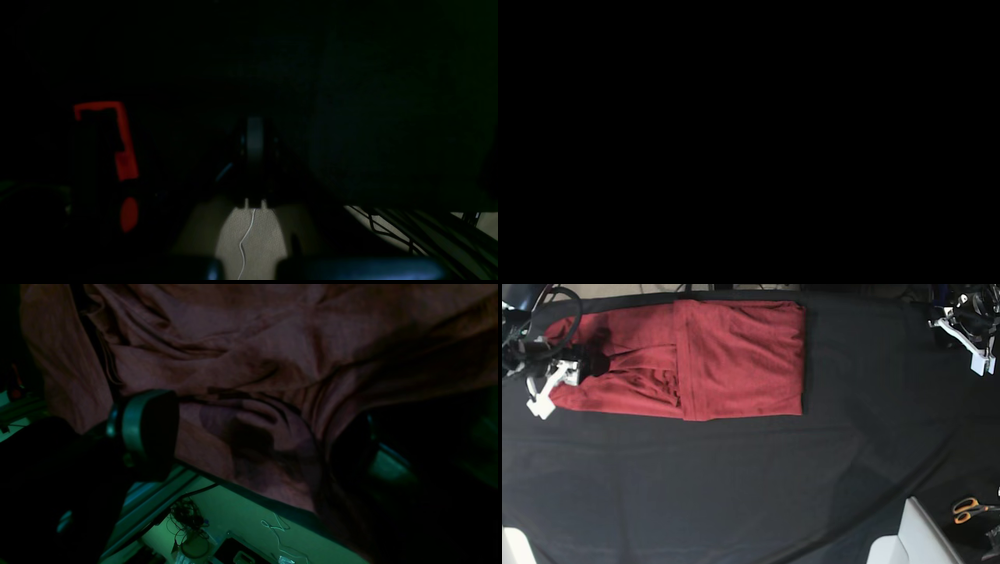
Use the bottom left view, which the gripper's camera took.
The point at (173,488) and the point at (355,417): which of them is farther from the lens? Return JSON.

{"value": "point at (173,488)"}

What is the direct line distance between the shirt @ (252,361) and the point at (355,417), in inches? Return JSON.

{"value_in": 2.2}

From the camera's viewpoint, is the point at (71,302) closer in than the point at (275,331)? Return JSON.

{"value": false}

What is the distance between the camera and the shirt @ (252,361), in inches? Return JSON.

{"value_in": 4.4}

please estimate depth for the point at (439,297)
(in inches) Return JSON.

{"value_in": 2.7}

For my depth test, please say which of the point at (96,354) and the point at (155,366) is the farther object. Return JSON.

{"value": "point at (96,354)"}

